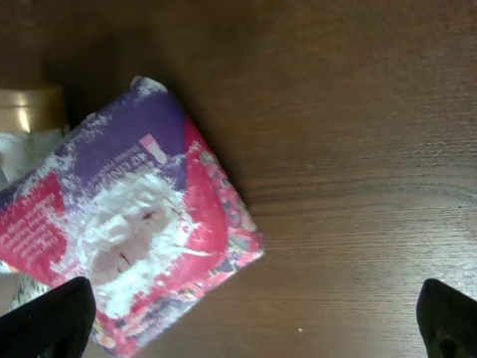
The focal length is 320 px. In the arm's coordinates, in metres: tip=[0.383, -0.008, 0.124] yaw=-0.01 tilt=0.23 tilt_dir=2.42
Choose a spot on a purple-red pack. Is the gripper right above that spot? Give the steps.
Purple-red pack: at (126, 215)
Spot straight below the gripper: (286, 175)
Offset right in the image ≈ -0.083 m
Offset up in the image ≈ -0.010 m
Image right, in the arm's axes = (cos(yaw), sin(yaw)) = (cos(-0.01), sin(-0.01)) = (1.000, -0.010)
Image up, in the arm's axes = (-sin(yaw), cos(yaw)) = (0.010, 1.000)
Move = offset right × image right + offset up × image up = -0.083 × (1.000, -0.010) + (-0.010) × (0.010, 1.000) = (-0.083, -0.009) m
New position = tip + move = (0.383, -0.008) + (-0.083, -0.009) = (0.300, -0.017) m
Distance to move = √((-0.083)² + (-0.009)²) = 0.083 m
Lined up (within 0.02 m)? 0.083 ≥ 0.02, so no
